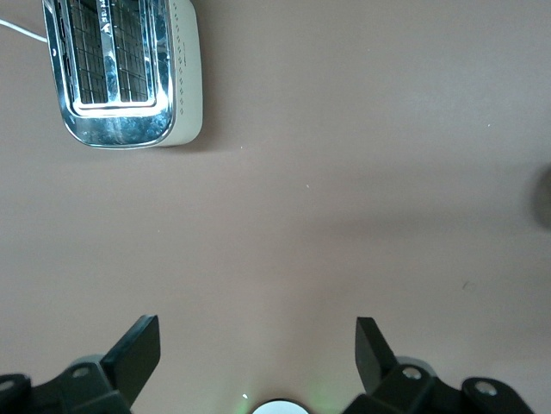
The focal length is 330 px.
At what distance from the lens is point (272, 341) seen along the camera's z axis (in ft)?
2.263

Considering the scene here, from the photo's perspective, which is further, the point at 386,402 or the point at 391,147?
the point at 391,147

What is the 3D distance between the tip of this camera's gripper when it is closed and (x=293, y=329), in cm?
55.1

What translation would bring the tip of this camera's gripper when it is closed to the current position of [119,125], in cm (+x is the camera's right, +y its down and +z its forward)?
(-19.9, -17.4, 27.3)

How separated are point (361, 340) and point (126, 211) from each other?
0.596m

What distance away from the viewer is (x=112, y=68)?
42.3 cm

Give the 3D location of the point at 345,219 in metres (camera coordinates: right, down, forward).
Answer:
(0.128, 0.017, 0.634)

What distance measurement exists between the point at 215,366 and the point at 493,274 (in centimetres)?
59.6

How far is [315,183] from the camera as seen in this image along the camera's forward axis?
2.034ft

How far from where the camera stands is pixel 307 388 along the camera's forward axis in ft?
2.338

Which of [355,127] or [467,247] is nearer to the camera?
[355,127]

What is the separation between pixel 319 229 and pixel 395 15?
394 mm

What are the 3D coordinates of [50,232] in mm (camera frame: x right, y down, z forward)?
(-446, 42, 648)

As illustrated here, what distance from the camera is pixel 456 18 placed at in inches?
22.03

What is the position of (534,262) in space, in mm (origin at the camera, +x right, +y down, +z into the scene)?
(502, 102, 648)

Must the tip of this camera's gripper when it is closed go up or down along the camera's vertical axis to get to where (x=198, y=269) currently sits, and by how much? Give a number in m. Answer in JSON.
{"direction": "down", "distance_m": 0.054}

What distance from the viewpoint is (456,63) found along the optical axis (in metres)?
0.574

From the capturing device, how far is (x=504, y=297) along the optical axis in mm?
664

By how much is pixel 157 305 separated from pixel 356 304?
1.329 ft

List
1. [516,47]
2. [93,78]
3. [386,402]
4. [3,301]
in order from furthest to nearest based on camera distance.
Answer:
[3,301]
[516,47]
[93,78]
[386,402]

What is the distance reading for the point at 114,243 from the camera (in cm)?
65.1

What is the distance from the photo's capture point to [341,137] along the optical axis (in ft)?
1.976

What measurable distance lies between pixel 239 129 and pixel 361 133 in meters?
0.219

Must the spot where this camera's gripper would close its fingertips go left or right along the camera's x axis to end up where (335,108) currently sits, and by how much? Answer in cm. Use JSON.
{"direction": "right", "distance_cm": 11.2}

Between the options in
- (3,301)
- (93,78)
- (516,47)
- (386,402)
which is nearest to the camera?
(386,402)

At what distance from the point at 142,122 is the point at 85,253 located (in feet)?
1.181

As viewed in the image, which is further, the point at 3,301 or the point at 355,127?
the point at 3,301
